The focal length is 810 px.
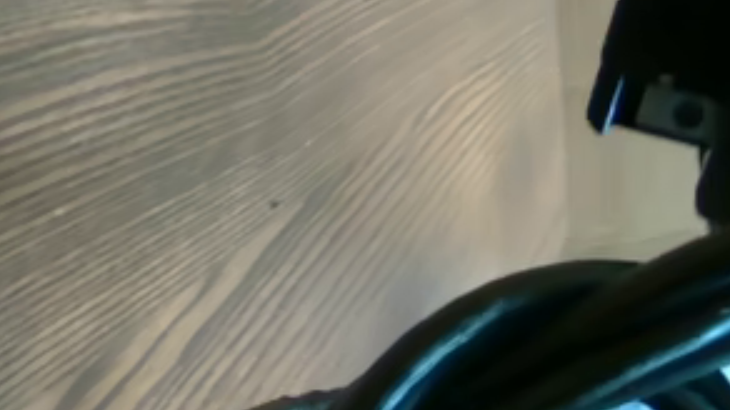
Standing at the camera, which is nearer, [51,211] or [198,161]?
[51,211]

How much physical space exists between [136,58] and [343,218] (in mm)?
165

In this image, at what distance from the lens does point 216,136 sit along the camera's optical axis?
297 mm

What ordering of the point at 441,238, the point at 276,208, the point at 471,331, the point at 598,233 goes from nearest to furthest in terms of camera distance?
the point at 471,331 → the point at 276,208 → the point at 441,238 → the point at 598,233

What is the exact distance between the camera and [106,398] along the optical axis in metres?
0.24

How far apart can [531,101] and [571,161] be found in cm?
20.7

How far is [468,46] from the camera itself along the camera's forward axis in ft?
1.97

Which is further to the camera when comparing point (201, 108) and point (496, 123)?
point (496, 123)

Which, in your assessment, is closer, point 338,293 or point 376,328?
point 338,293

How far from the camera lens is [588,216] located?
0.98 metres

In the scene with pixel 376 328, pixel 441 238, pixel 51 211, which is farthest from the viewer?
pixel 441 238

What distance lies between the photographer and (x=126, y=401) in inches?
9.67

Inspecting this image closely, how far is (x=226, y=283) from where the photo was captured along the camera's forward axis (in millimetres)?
300

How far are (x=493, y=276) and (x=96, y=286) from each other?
466 millimetres

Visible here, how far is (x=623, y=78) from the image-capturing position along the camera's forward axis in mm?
173

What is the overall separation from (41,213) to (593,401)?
0.17 meters

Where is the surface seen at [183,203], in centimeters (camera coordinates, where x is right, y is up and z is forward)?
(-6.3, 0.0, 27.7)

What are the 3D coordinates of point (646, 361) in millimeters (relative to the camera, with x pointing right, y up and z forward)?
(31, -18, 93)

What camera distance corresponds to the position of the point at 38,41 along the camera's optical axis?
0.712 feet

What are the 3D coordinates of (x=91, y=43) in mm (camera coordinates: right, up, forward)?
(-80, 47, 237)

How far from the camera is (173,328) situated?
26.9 cm

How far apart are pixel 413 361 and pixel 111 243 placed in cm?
17.1

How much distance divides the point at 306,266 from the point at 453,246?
218 mm
